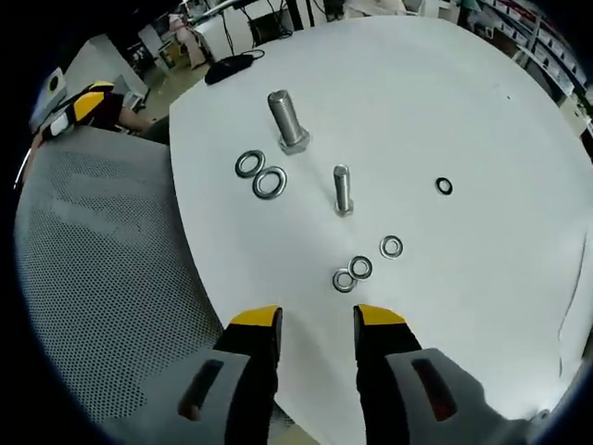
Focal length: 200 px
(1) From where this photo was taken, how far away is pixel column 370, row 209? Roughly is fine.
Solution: Close to 6 inches.
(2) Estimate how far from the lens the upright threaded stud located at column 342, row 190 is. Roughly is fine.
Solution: Roughly 5 inches.
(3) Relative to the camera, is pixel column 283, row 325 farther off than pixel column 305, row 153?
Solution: Nope
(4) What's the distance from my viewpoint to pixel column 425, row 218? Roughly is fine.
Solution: It's roughly 6 inches from the lens.
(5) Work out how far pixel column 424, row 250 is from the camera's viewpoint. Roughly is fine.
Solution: 6 inches, roughly.
